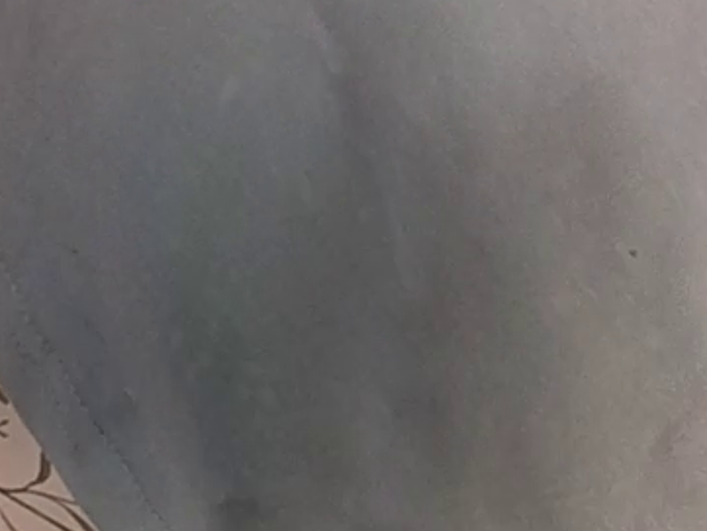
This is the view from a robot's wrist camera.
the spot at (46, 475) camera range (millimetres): 145
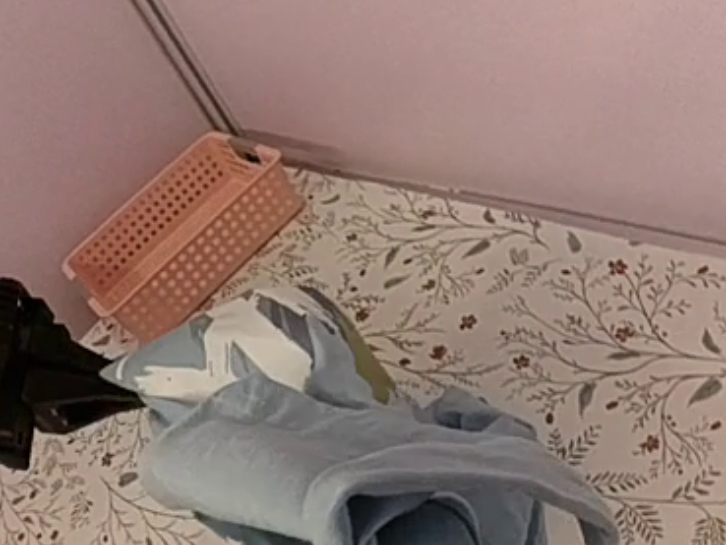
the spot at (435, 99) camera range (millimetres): 671
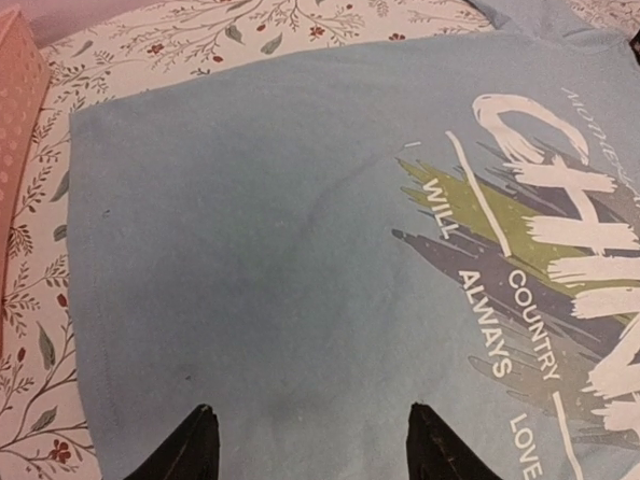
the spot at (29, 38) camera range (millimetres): 214
